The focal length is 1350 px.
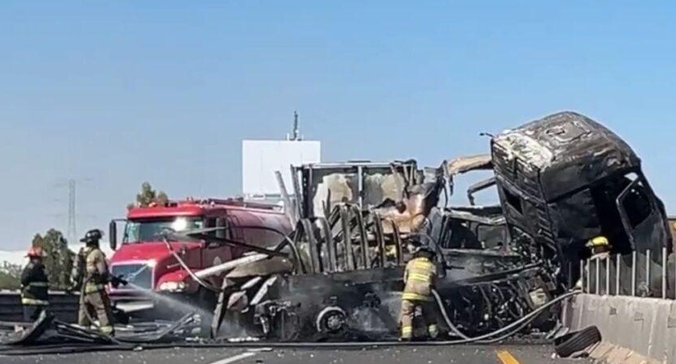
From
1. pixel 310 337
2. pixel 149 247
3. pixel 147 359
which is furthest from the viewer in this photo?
pixel 149 247

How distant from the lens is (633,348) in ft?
47.9

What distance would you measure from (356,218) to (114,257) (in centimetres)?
700

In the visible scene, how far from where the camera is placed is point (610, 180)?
20441 mm

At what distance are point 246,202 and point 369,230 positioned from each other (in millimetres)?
10984

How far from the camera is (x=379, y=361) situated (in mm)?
16269

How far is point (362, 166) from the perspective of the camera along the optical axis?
89.0ft

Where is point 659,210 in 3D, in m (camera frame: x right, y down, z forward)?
(4.98, 0.44, 20.79)

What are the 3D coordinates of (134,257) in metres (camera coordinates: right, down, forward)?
(-4.03, 1.50, 26.71)

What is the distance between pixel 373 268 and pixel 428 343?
69.9 inches

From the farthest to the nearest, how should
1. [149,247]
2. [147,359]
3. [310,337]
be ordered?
[149,247] > [310,337] > [147,359]

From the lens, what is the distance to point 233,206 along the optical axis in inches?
1167

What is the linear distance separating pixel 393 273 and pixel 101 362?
594cm

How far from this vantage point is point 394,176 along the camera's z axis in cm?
2678

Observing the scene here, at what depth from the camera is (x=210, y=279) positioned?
2247cm

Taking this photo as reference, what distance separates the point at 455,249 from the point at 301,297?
325 centimetres

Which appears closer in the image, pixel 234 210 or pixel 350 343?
pixel 350 343

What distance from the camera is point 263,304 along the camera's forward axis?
2035cm

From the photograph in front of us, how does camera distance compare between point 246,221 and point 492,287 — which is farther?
point 246,221

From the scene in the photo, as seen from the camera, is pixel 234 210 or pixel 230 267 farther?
pixel 234 210

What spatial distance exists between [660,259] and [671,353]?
6040mm

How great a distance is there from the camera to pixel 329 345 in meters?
19.1

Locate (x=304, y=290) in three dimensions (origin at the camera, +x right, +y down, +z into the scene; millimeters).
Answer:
(-508, 1623, 20271)
